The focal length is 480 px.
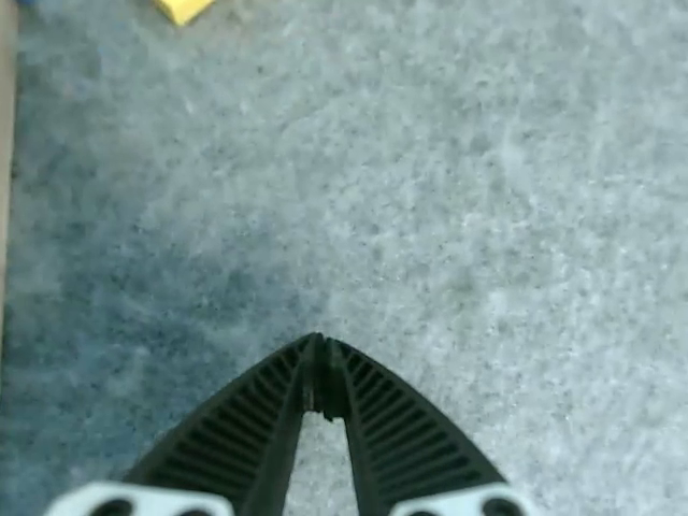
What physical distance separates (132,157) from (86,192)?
1.6 cm

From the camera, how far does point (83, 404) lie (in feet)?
0.416

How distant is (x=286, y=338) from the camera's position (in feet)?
0.439

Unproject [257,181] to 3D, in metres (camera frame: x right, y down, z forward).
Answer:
(-0.028, -0.022, 0.138)

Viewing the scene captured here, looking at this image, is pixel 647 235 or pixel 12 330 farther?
pixel 647 235

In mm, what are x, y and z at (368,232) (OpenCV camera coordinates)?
(3, -7, 140)

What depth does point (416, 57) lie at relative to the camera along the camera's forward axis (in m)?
0.147

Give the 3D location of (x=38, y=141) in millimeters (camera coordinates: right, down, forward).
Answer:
(-87, -32, 133)

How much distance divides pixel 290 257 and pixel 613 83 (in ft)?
0.375

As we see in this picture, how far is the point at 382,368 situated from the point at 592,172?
0.092 metres

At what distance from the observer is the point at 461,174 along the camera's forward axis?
5.68 inches

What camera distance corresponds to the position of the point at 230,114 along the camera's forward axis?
0.139 metres

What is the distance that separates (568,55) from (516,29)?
0.059 ft

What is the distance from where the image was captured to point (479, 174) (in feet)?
0.476

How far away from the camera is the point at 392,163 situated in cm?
14.2

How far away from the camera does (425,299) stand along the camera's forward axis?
0.139 metres

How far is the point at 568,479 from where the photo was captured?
5.41 inches

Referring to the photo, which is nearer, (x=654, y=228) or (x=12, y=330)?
(x=12, y=330)

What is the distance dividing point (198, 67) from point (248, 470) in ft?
0.362

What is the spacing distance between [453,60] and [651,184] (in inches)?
2.85
